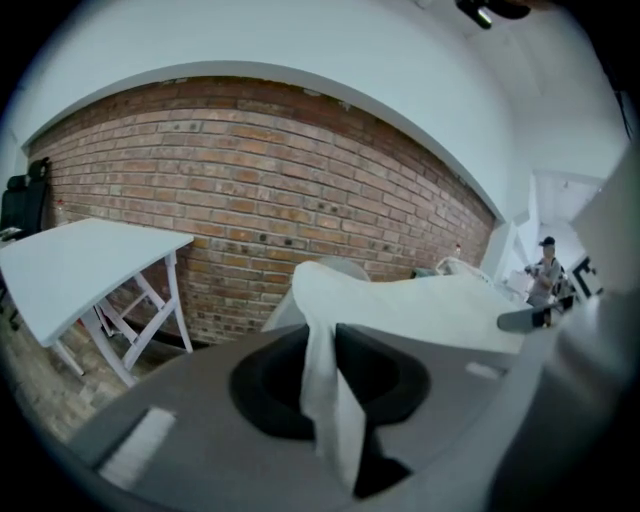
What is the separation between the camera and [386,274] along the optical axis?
834 mm

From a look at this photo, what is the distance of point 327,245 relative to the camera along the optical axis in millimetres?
687

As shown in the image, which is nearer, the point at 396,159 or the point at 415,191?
the point at 396,159

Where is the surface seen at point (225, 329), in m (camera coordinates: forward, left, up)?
(0.697, 0.531, -0.435)

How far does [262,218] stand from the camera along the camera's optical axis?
0.58m

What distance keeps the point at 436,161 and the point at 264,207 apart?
98.6 centimetres

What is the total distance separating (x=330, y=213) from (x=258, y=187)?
12.45 inches

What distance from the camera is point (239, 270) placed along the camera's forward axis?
62.2cm

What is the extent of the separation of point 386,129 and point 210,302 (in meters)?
1.21

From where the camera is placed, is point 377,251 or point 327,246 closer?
point 327,246

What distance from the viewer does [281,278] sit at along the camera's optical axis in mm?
682

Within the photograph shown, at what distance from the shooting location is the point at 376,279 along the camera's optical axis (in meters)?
0.83

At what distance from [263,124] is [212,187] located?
0.32m

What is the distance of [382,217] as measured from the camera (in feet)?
2.34

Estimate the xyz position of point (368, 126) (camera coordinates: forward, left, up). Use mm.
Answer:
(552, -213, 567)

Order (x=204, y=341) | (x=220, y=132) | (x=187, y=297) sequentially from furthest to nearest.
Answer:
(x=204, y=341)
(x=187, y=297)
(x=220, y=132)

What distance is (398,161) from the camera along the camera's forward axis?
0.64 meters
